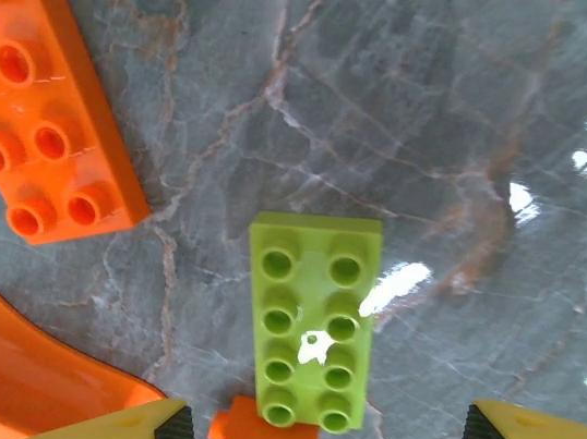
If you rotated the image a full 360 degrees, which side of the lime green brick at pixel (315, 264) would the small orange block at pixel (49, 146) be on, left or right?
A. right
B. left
B.
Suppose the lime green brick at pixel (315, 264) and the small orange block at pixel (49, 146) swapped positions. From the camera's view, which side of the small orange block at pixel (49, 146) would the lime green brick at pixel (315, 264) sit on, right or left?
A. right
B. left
B.
